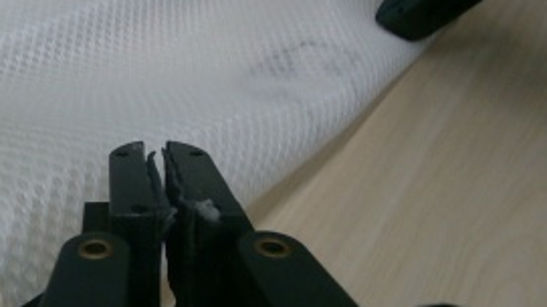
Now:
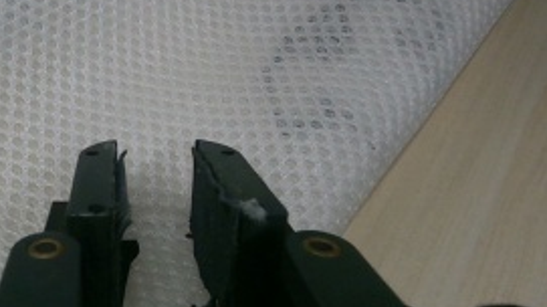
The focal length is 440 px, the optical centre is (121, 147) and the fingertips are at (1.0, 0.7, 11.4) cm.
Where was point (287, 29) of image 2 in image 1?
[253, 62]
